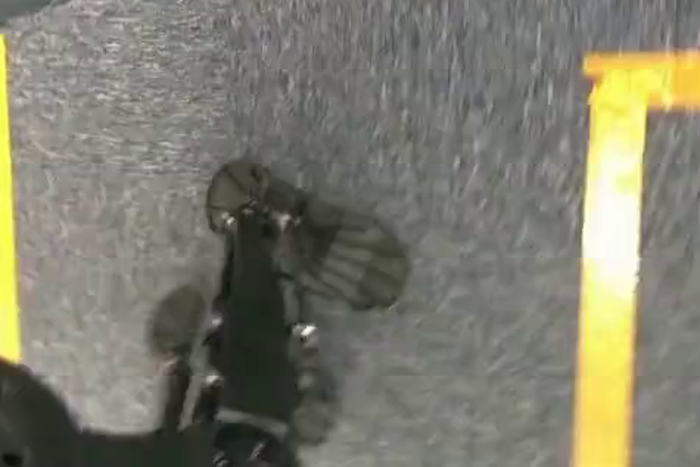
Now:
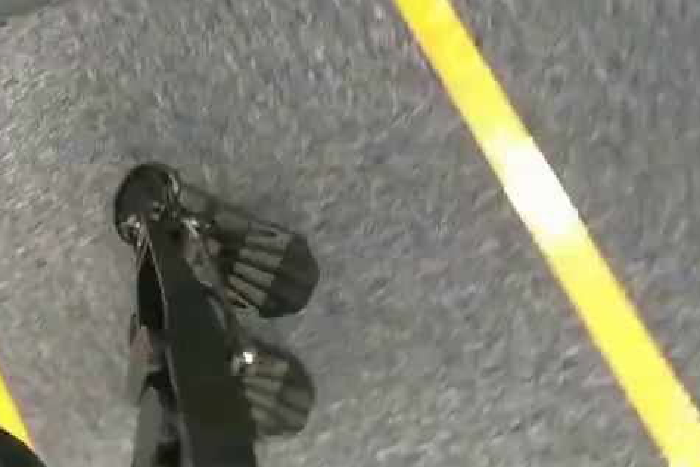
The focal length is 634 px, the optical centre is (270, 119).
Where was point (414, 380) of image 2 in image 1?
[476, 371]
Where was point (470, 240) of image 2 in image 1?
[546, 221]
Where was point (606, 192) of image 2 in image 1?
out of view
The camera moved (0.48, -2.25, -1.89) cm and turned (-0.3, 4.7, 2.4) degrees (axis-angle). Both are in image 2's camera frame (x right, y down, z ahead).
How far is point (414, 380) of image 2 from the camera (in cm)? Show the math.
Match in image 1: (476, 371)
Lens distortion: small
Without the rotation = (476, 371) rotated by (0.3, -4.7, -2.4) degrees = (429, 354)
Disparity in y = 354 − 380 = -26 px
Pixels from centre = 354 − 119 = 235 px
Depth = (focal length × move down − pixels from centre × move ahead) ÷ disparity = (634 × (-2.25) − 235 × (-1.89)) ÷ (-26) = (-1426.5 − (-444.15)) ÷ (-26) = -982.35 ÷ (-26) = 37.8 cm
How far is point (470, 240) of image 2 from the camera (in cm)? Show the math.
Match in image 1: (546, 221)
Lens distortion: small
Without the rotation = (546, 221) rotated by (0.3, -4.7, -2.4) degrees = (490, 204)
Disparity in y = 204 − 240 = -36 px
Pixels from centre = 204 − 119 = 85 px
Depth = (focal length × move down − pixels from centre × move ahead) ÷ disparity = (634 × (-2.25) − 85 × (-1.89)) ÷ (-36) = (-1426.5 − (-160.65)) ÷ (-36) = -1265.85 ÷ (-36) = 35.2 cm
